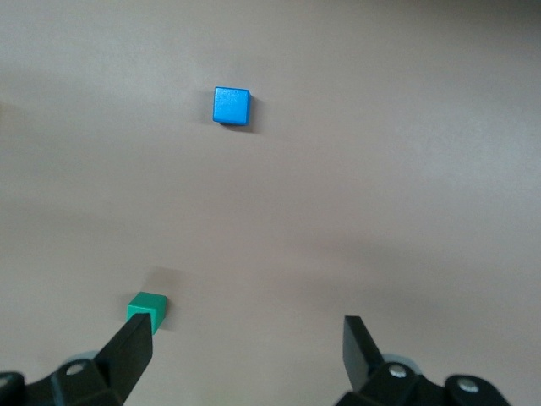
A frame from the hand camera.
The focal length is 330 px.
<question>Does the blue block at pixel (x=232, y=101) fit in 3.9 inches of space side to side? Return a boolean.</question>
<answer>true</answer>
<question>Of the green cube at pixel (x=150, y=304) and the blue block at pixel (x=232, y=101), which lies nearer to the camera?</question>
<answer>the blue block</answer>
